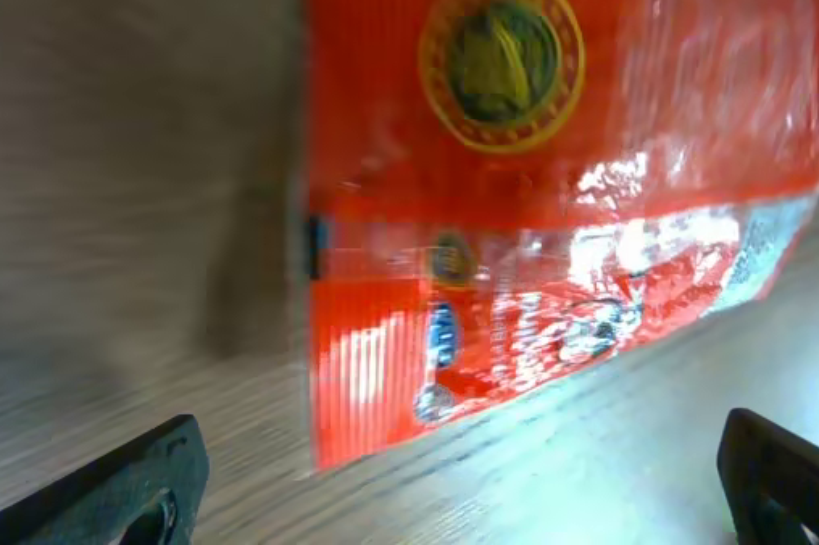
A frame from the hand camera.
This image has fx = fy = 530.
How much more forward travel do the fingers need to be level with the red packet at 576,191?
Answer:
1.2 inches
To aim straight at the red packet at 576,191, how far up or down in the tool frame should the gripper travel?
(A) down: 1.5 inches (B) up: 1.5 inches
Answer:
(B)
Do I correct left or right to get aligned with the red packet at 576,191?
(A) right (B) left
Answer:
(A)
